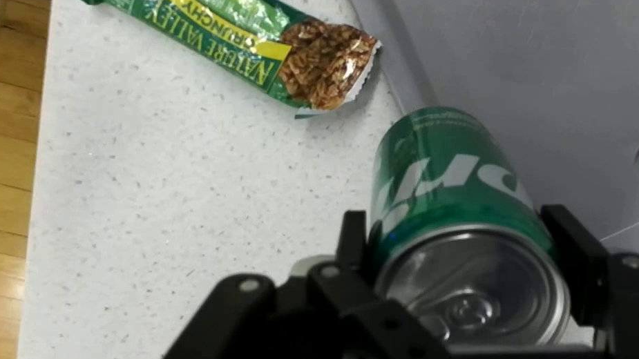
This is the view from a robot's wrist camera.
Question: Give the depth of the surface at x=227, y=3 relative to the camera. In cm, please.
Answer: Estimated at 23.0 centimetres.

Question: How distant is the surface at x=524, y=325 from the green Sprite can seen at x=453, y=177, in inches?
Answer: Best guess: 1.8 inches.

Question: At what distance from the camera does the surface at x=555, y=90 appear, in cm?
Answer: Maybe 26.0 centimetres.

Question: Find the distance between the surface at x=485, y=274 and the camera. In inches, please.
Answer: It's about 5.3 inches away.

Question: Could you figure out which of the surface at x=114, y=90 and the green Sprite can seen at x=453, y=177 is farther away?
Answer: The surface at x=114, y=90, I'd say.

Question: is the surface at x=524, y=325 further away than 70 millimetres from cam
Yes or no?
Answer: yes

